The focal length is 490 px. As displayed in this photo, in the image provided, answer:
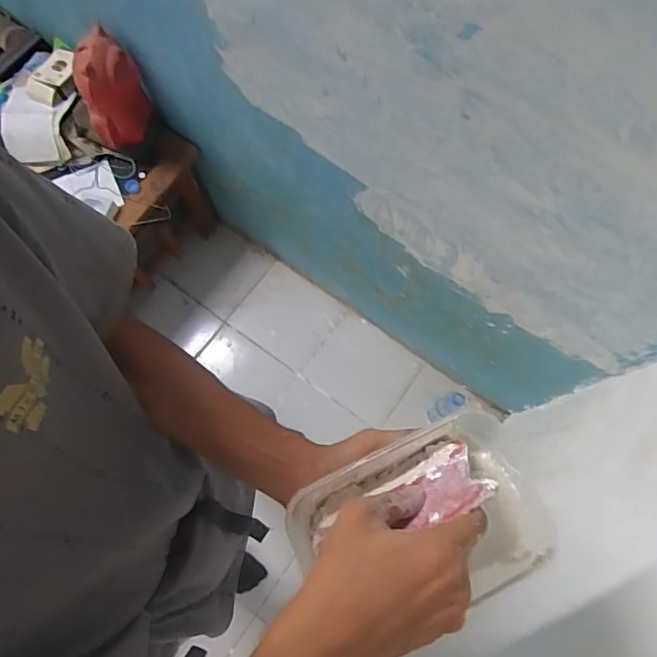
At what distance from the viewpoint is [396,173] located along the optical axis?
2.882ft

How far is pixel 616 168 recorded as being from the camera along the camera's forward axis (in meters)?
0.601

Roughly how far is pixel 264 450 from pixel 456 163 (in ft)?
1.840

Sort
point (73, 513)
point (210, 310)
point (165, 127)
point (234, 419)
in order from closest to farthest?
point (73, 513) < point (234, 419) < point (165, 127) < point (210, 310)

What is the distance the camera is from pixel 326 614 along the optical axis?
0.251m

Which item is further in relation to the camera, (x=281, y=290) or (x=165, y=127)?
(x=281, y=290)

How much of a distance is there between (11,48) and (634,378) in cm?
174.3

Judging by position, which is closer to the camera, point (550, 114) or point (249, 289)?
point (550, 114)

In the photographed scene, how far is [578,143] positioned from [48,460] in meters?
0.651

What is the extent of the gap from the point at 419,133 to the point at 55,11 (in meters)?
1.010

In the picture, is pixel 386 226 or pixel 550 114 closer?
pixel 550 114

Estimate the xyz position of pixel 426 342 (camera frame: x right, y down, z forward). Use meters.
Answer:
(0.300, 0.043, 1.501)

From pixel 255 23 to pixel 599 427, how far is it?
0.942 meters

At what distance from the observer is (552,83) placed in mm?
560

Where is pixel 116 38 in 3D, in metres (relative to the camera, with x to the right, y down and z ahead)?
(-0.472, -0.646, 1.089)

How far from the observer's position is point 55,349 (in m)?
0.317

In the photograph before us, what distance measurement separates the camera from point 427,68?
2.136ft

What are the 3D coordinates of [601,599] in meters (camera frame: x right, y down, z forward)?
(0.331, 0.329, 0.593)

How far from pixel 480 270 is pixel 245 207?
0.748m

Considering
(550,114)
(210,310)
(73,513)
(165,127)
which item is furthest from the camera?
(210,310)

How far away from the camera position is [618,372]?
95.9 cm

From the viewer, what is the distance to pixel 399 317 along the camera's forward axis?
1.488 metres

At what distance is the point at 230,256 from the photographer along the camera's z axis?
1.639 m
